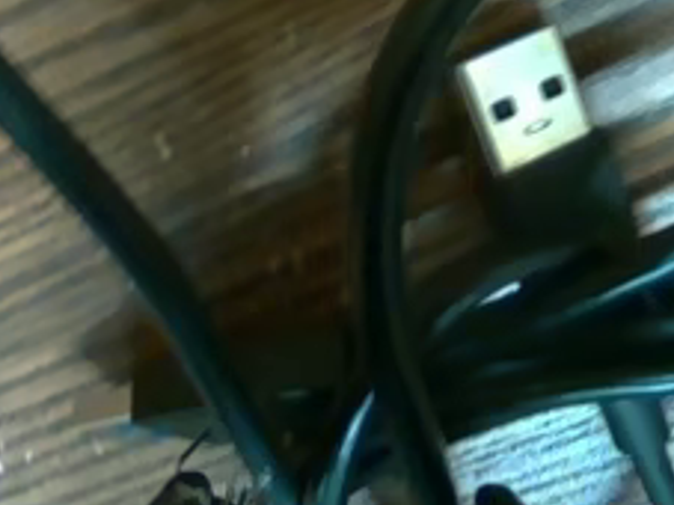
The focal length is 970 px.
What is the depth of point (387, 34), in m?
0.10
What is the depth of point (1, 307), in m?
0.12
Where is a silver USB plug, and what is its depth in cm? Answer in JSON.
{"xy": [521, 90], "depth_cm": 10.2}
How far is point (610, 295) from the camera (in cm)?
10.5
